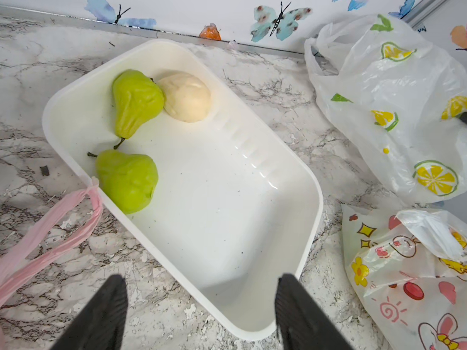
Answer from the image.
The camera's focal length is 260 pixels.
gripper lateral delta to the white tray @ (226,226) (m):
0.043 to the right
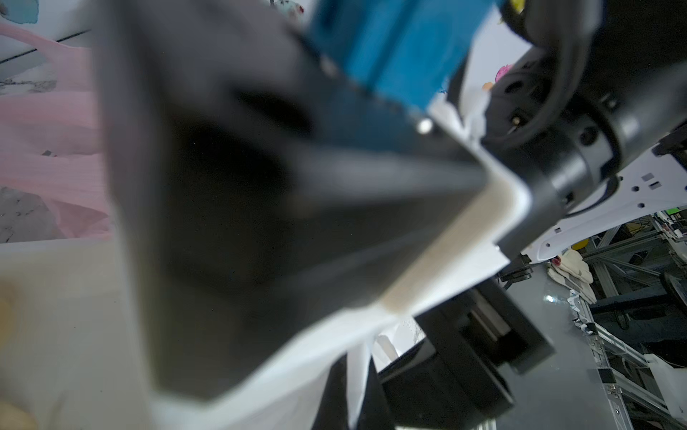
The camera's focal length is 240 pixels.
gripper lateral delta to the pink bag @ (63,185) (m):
0.178 to the left
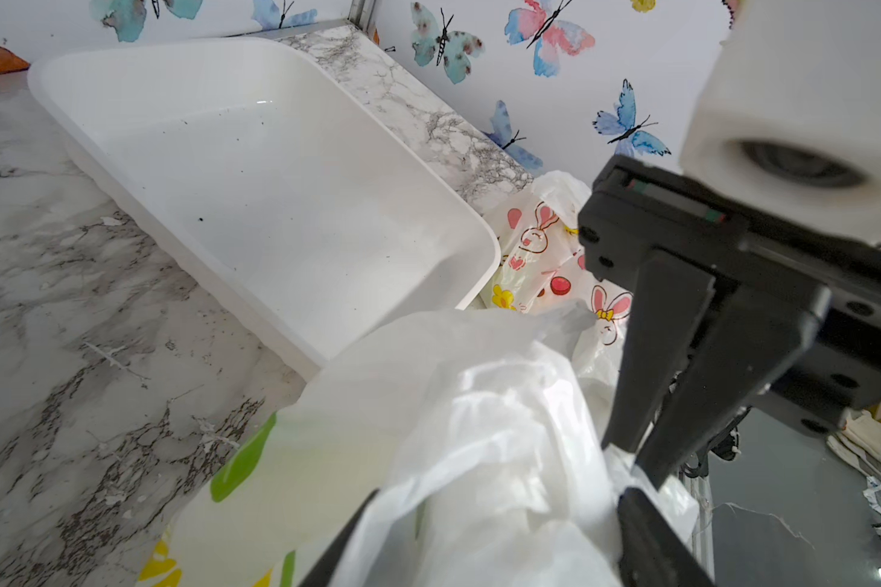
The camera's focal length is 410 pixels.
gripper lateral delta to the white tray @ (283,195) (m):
0.227 to the left
